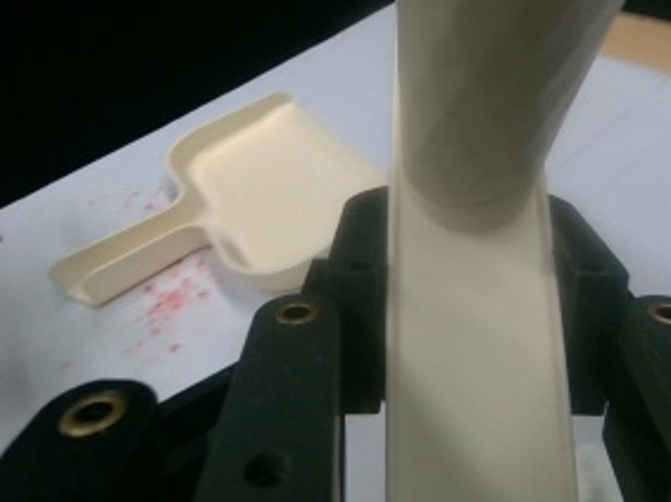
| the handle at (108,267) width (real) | 0.029 m |
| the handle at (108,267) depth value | 0.268 m |
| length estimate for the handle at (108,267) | 0.081 m |
